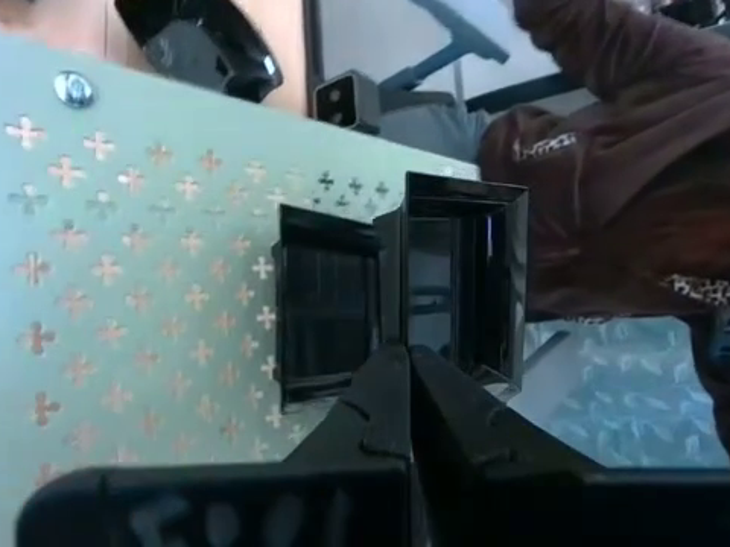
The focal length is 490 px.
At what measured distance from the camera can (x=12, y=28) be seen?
24.7 cm

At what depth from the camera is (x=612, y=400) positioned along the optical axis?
1.859m

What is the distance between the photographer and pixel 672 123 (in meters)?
0.631

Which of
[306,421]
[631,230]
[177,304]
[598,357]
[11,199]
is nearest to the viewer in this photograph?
[11,199]

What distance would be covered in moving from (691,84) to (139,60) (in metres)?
0.659

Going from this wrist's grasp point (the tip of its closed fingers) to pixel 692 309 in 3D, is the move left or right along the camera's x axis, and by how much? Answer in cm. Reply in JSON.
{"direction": "right", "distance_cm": 43.1}

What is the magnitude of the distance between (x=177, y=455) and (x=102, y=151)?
8.0 centimetres

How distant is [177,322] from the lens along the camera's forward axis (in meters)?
0.133

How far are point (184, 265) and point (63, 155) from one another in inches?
1.54

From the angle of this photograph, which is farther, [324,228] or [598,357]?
[598,357]

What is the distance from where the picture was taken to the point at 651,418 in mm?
1770

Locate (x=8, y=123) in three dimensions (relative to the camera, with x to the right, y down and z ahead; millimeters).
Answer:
(-80, -34, 110)

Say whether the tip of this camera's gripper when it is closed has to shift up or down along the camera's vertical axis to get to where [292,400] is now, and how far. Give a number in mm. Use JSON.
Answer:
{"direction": "down", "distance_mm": 20}

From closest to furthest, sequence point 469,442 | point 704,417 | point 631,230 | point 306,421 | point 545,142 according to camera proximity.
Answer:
point 469,442, point 306,421, point 631,230, point 545,142, point 704,417

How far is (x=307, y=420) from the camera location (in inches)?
6.37

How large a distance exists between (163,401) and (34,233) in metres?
0.051

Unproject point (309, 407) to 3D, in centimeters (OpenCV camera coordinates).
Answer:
(-1.8, 4.4, 16.0)

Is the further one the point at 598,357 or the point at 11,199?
the point at 598,357

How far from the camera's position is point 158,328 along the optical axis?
0.129m

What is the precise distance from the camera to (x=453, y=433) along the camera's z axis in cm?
6.9

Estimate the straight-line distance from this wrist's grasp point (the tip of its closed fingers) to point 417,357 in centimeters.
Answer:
1.3

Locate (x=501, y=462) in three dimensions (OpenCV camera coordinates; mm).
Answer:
(16, 23, 59)

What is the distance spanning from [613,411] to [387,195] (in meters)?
1.988

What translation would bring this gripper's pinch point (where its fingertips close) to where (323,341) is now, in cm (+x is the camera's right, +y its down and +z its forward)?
(-2.5, 0.3, 5.6)

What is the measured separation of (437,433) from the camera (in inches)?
3.03

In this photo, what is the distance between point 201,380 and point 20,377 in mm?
42
